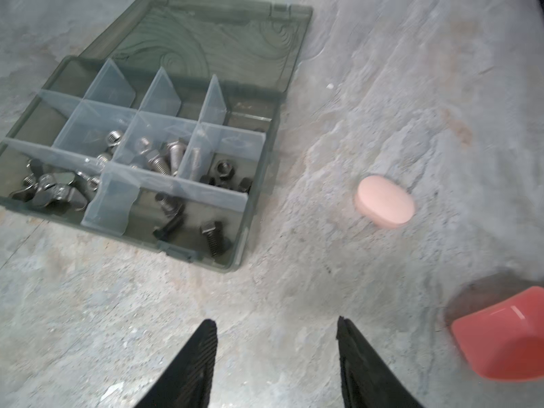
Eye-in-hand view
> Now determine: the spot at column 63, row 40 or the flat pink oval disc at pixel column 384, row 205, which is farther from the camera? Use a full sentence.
Between the spot at column 63, row 40 and the flat pink oval disc at pixel column 384, row 205, the one lying at greater depth is the spot at column 63, row 40.
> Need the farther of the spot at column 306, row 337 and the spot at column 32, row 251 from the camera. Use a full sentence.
As for the spot at column 306, row 337 and the spot at column 32, row 251, the farther away is the spot at column 32, row 251.
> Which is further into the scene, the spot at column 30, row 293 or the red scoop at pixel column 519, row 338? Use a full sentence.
As for the spot at column 30, row 293 and the red scoop at pixel column 519, row 338, the farther away is the spot at column 30, row 293.
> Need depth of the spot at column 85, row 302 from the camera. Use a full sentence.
The photo places the spot at column 85, row 302 at a depth of 24.4 centimetres.
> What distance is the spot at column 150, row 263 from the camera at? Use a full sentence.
The depth of the spot at column 150, row 263 is 25.4 centimetres.
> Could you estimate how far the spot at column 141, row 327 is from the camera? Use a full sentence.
The spot at column 141, row 327 lies at roughly 23.3 centimetres from the camera.
